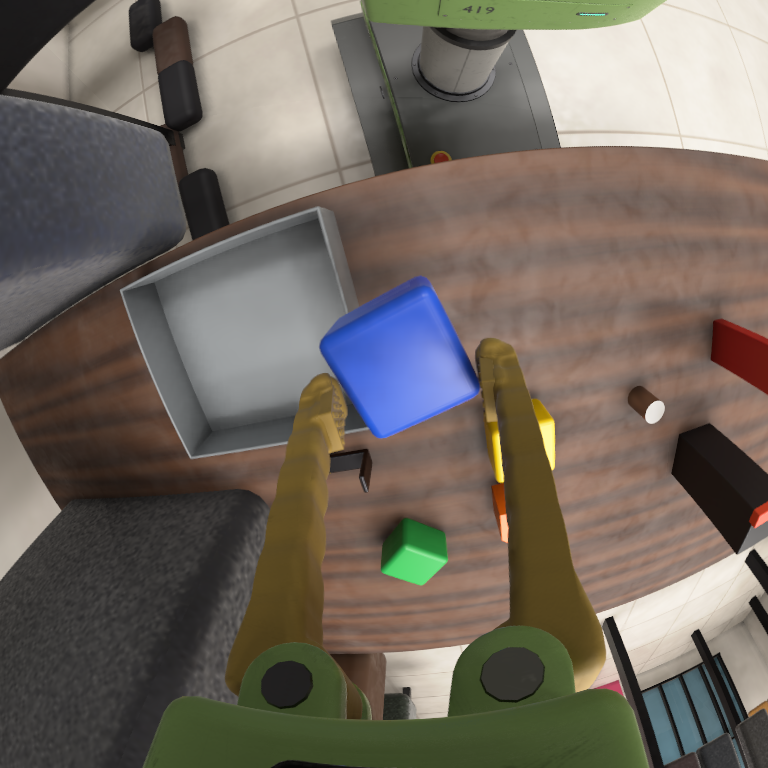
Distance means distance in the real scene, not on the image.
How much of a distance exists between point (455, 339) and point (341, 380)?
0.183ft

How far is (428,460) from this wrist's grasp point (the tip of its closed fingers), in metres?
0.222

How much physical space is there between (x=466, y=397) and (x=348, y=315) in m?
0.074

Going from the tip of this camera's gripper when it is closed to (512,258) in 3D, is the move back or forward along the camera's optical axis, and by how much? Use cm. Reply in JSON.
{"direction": "forward", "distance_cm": 11.9}

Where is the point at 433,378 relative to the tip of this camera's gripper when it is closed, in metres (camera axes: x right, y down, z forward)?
(0.011, -0.001, -0.007)

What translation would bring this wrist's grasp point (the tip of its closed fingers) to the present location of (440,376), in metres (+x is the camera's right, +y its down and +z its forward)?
(0.014, -0.002, -0.008)

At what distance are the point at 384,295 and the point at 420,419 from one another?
6.6 cm

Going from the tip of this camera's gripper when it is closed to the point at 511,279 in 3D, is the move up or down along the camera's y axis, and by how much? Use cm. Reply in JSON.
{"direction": "up", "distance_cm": 9.0}

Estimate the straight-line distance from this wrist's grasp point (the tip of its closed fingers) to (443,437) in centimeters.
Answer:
20.5

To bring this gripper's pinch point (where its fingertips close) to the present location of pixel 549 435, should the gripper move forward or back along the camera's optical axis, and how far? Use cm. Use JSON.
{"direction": "forward", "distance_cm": 12.8}

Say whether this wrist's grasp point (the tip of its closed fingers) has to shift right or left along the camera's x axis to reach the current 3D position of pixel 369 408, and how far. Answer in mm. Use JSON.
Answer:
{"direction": "left", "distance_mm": 19}

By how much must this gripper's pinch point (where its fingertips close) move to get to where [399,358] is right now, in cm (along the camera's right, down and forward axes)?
(-0.5, -1.0, -1.0)

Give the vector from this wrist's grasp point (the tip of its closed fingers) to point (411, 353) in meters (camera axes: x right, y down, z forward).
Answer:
(0.000, -0.012, -0.011)

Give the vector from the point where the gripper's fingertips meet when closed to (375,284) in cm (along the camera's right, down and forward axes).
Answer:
(-1.9, -8.5, 13.6)

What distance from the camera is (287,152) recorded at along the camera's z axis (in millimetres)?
916

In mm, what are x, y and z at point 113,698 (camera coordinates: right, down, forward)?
(-209, 243, 150)

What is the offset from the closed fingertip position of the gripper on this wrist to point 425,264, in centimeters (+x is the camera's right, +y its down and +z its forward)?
(2.3, -10.1, 12.6)

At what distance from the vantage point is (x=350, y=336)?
0.161 m

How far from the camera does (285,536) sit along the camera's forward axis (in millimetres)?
83

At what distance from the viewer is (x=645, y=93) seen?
0.725m
